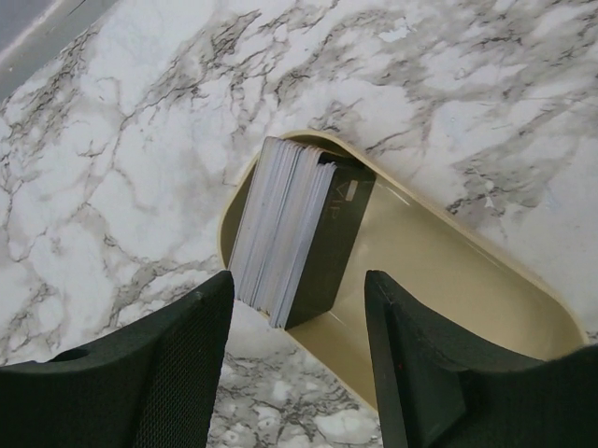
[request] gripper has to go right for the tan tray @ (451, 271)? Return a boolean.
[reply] True
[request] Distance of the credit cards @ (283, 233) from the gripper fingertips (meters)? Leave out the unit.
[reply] 0.052
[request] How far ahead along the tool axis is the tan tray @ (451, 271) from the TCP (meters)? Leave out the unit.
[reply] 0.042
